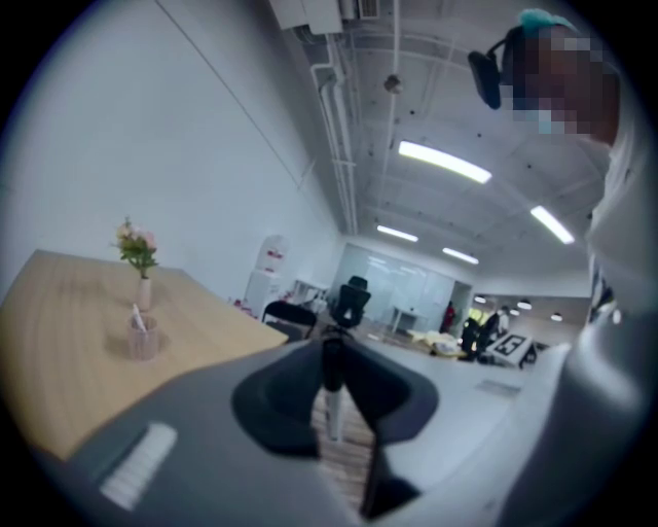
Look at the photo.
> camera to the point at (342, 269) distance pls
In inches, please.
Roughly 212.5 inches from the viewpoint.
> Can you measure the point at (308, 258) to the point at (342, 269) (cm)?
About 213.0 centimetres, straight-line.
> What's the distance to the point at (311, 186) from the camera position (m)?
Maybe 2.545 metres.
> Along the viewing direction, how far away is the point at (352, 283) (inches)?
102.6 inches from the camera.
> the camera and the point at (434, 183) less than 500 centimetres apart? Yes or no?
Yes
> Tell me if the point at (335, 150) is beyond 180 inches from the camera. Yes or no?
No
